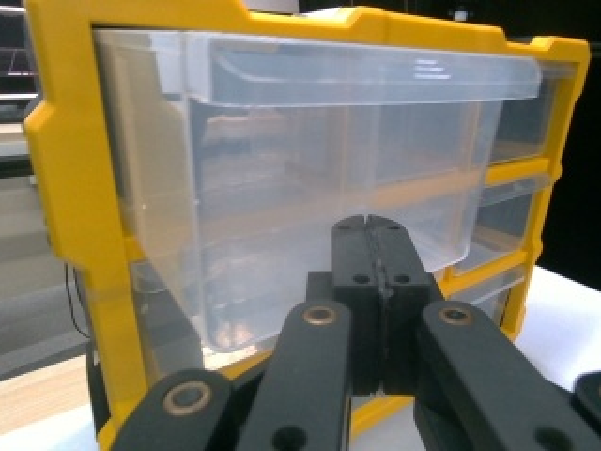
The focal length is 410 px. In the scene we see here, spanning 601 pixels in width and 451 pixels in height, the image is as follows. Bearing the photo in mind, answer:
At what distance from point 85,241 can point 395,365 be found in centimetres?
13.3

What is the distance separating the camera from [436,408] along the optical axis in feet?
0.236

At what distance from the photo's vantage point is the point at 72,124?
0.150 metres

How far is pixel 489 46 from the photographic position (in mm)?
255

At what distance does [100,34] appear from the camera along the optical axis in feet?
0.473

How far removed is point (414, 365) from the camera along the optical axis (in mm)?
83

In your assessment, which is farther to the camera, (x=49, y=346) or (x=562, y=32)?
(x=49, y=346)

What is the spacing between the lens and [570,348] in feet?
1.443

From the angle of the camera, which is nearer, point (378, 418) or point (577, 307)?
point (378, 418)

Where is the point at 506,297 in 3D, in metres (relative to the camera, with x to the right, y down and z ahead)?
(0.220, 0.077, 0.422)

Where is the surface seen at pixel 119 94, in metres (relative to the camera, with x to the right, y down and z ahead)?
(-0.063, -0.046, 0.146)

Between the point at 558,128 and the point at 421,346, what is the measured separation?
1.188 ft

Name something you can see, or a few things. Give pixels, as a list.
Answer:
- clear drawer (303, 177)

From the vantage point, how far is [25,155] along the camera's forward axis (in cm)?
91.8

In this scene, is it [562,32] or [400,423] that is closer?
[400,423]

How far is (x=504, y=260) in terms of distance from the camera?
0.380 metres

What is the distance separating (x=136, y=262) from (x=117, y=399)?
0.070 m
